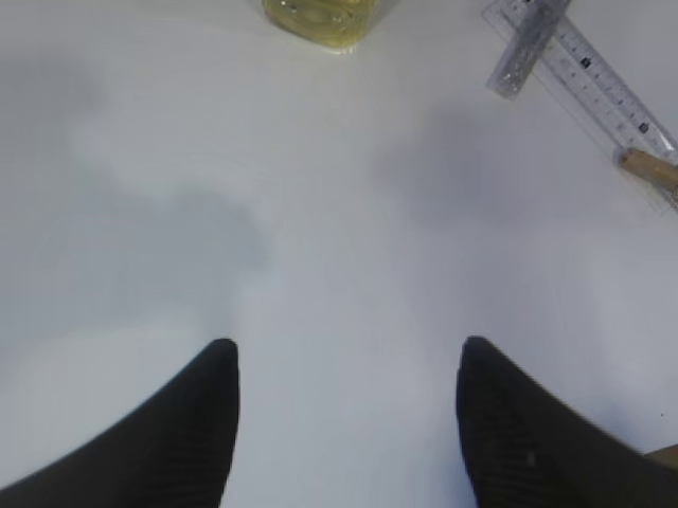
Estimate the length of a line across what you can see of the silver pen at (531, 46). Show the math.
True size ≈ 2.1 cm
Edge pixels: (512, 36), (543, 52)
Size in pixels = √((543 - 512)² + (52 - 36)²) = 35 px
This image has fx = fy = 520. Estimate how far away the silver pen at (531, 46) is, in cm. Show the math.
Distance = focal length · true size / size in pixels = 520 · 2.1 / 35 = 31.2 cm
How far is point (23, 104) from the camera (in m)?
0.275
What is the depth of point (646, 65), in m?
0.324
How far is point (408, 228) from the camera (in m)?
0.297
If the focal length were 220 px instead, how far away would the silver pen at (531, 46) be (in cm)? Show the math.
Distance = focal length · true size / size in pixels = 220 · 2.1 / 35 = 13.2 cm
